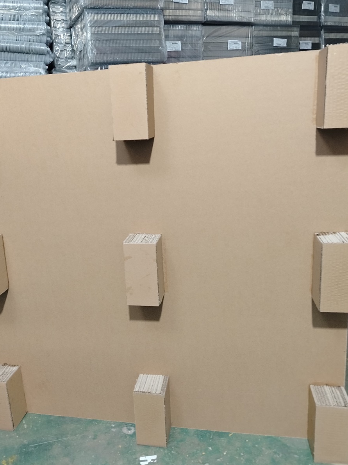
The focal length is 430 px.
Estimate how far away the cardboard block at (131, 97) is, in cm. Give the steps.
Opposite edges: (130, 63), (133, 140)
Real span ≈ 20.8 cm
Apparent span = √((133 − 130)² + (140 − 63)²) = 77 px
Depth = focal length × real span / apparent span = 430 × 20.8 / 77 = 116.2 cm
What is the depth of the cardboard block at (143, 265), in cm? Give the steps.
Opposite edges: (141, 233), (145, 306)
Real span ≈ 21.7 cm
Apparent span = √((145 − 141)² + (306 − 233)²) = 73 px
Depth = focal length × real span / apparent span = 430 × 21.7 / 73 = 127.8 cm
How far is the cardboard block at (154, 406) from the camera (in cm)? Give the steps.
Opposite edges: (150, 374), (153, 446)
Real span ≈ 23.1 cm
Apparent span = √((153 − 150)² + (446 − 374)²) = 72 px
Depth = focal length × real span / apparent span = 430 × 23.1 / 72 = 138.0 cm
